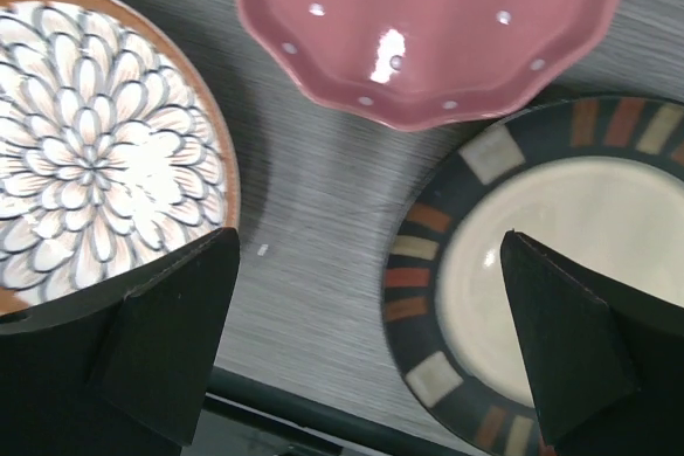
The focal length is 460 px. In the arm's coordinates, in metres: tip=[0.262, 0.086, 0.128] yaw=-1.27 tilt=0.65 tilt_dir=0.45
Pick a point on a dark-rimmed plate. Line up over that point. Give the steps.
Dark-rimmed plate: pixel (585, 242)
Spot straight below the gripper: (394, 168)
Error right in the picture: about 0.106 m
Error up in the picture: about -0.037 m
Picture right, in the arm's axes = (cos(yaw), sin(yaw)) = (cos(-1.27), sin(-1.27)) = (0.296, -0.955)
Picture up, in the arm's axes = (-sin(yaw), cos(yaw)) = (0.955, 0.296)
Move = error right * picture right + error up * picture up = 0.106 * (0.296, -0.955) + (-0.037) * (0.955, 0.296) = (-0.004, -0.112) m
New position = tip + move = (0.262, 0.086) + (-0.004, -0.112) = (0.258, -0.026) m
Distance to move = sqrt((-0.004)^2 + (-0.112)^2) = 0.112 m
Lined up to begin with (within 0.02 m)? 0.112 >= 0.02, so no
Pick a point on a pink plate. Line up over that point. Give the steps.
Pink plate: pixel (446, 8)
Spot straight below the gripper: (394, 168)
Error right in the picture: about 0.025 m
Error up in the picture: about 0.084 m
Picture right, in the arm's axes = (cos(yaw), sin(yaw)) = (cos(-1.27), sin(-1.27)) = (0.296, -0.955)
Picture up, in the arm's axes = (-sin(yaw), cos(yaw)) = (0.955, 0.296)
Move = error right * picture right + error up * picture up = 0.025 * (0.296, -0.955) + 0.084 * (0.955, 0.296) = (0.088, 0.001) m
New position = tip + move = (0.262, 0.086) + (0.088, 0.001) = (0.350, 0.087) m
Distance to move = sqrt(0.088^2 + 0.001^2) = 0.088 m
Lined up to begin with (within 0.02 m)? 0.088 >= 0.02, so no
